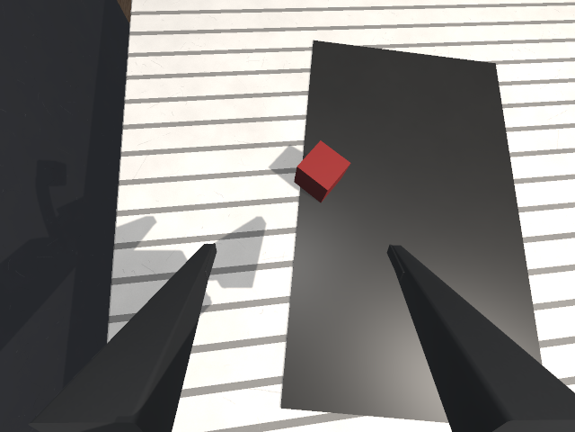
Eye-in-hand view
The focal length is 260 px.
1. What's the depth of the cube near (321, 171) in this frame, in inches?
About 8 in from the camera.
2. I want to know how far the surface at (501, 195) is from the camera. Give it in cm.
The surface at (501, 195) sits about 24 cm away.
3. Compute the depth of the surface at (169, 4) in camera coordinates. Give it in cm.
About 28 cm.
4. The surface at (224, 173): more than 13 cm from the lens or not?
Yes.
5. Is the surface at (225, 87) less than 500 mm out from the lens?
Yes.
